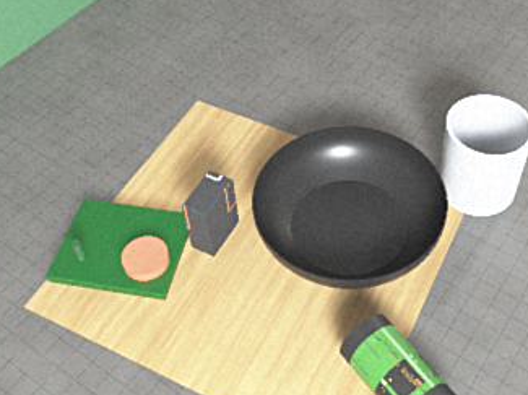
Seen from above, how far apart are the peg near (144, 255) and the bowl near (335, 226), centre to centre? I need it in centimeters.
20.9
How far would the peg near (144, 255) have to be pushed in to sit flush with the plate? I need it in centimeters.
1.0
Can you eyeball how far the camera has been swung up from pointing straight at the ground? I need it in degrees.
38
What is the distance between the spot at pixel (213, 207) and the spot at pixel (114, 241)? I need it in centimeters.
12.3
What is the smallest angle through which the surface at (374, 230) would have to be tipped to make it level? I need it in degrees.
0
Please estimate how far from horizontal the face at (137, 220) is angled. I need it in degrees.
0
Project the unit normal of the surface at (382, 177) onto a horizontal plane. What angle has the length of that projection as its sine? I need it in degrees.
32
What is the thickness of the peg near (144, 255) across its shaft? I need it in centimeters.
4.5
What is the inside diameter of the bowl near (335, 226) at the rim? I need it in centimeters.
19.2
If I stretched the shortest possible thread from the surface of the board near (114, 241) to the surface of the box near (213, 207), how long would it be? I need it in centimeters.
0.7
